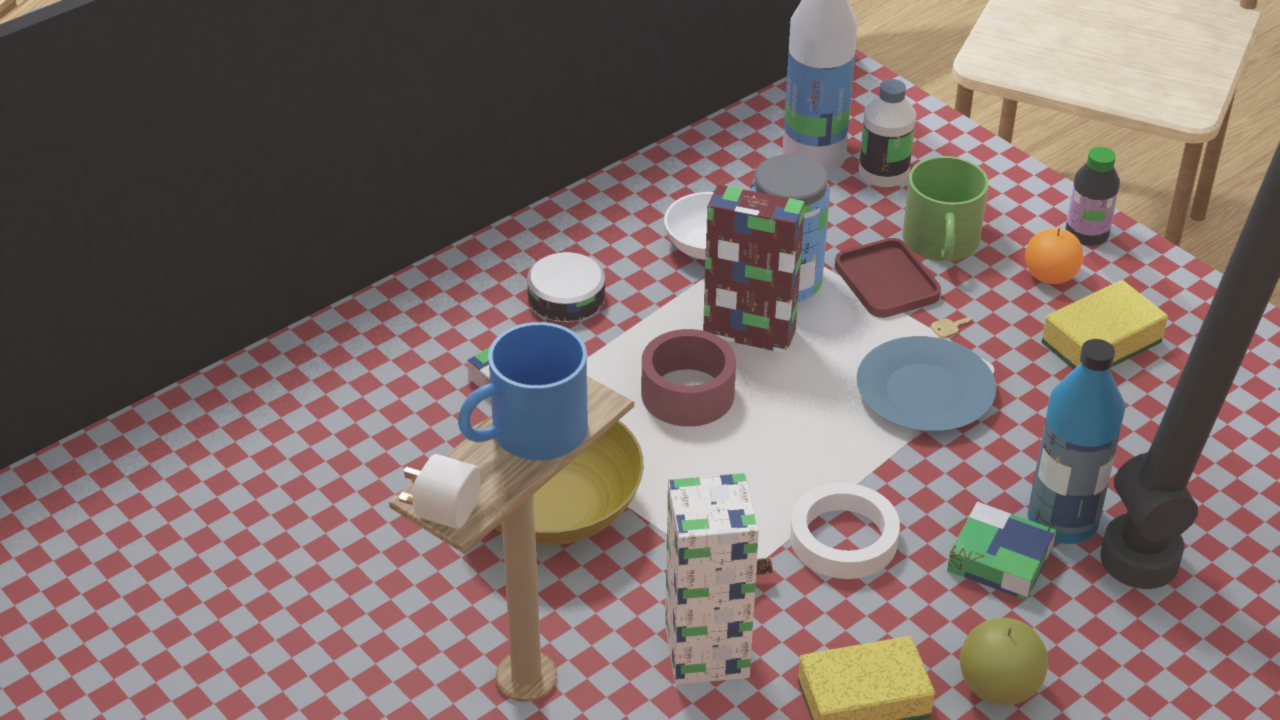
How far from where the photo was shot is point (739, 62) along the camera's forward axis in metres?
2.595

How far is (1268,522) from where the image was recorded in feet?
6.605

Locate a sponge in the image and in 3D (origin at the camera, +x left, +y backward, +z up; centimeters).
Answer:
(1106, 321), at (-49.6, -217.5, 4.1)

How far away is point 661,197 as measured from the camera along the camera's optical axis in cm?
239.3

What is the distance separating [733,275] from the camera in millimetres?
2142

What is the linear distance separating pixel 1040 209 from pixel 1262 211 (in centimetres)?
69.7

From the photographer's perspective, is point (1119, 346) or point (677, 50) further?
point (677, 50)

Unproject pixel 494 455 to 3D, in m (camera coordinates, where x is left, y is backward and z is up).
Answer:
(0.118, -1.663, -0.078)

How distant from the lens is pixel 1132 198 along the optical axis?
3851 millimetres

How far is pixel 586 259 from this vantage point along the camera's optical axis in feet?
7.394

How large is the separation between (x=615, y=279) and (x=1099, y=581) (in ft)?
2.115

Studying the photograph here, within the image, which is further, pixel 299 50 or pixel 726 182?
pixel 726 182

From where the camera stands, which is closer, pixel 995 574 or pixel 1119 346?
pixel 995 574

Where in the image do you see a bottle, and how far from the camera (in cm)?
(1094, 198), 228.5 cm

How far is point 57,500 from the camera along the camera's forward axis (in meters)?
2.029

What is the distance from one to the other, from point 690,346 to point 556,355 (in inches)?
19.15

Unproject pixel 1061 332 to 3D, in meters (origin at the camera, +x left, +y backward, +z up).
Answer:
(-0.447, -2.168, 0.029)

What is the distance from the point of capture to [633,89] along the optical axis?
2486 mm

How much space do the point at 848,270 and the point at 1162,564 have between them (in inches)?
21.01
